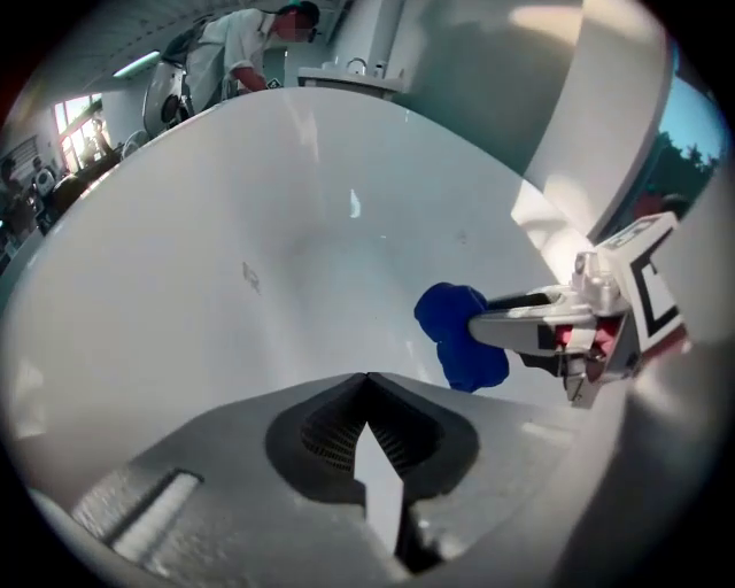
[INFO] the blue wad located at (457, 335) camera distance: 158 mm.
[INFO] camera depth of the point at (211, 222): 189 mm.
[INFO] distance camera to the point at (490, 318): 126 mm.
